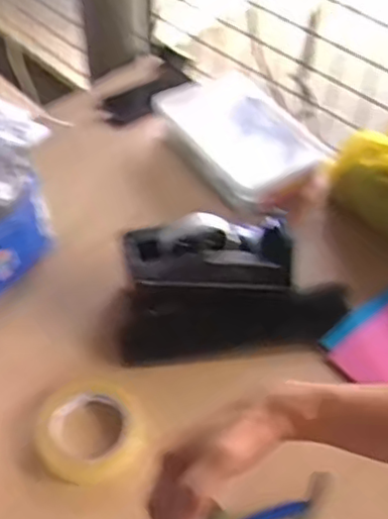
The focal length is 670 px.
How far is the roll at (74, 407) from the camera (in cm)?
68.8
